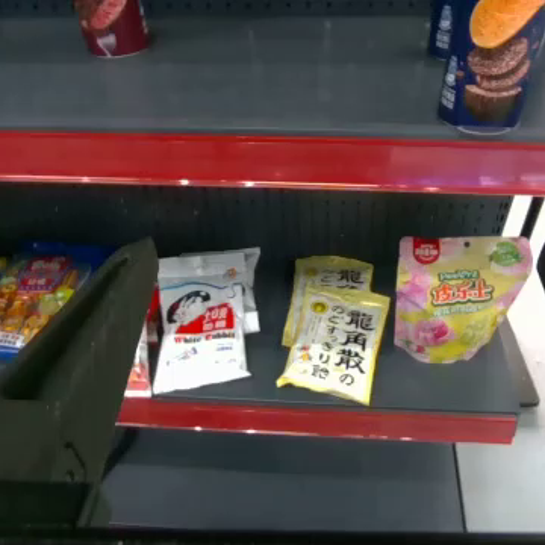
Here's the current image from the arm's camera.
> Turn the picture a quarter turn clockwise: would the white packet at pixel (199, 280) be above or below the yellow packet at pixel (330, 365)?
above
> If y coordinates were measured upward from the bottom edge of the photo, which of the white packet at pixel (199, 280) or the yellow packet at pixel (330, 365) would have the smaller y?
the yellow packet
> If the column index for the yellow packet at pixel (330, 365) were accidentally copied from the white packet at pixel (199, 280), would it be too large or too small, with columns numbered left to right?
too small
